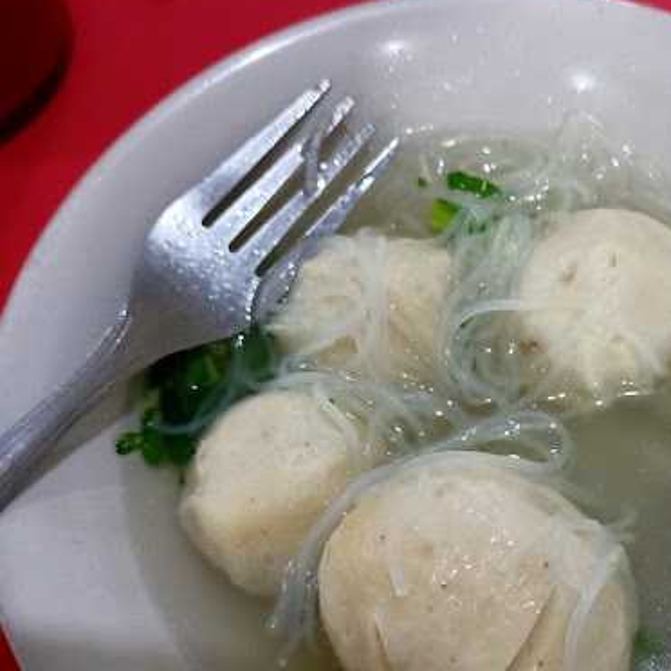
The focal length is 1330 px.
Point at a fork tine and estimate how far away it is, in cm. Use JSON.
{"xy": [314, 237], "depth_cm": 25.8}
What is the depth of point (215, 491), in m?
0.227
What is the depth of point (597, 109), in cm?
26.5
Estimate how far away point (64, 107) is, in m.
0.321
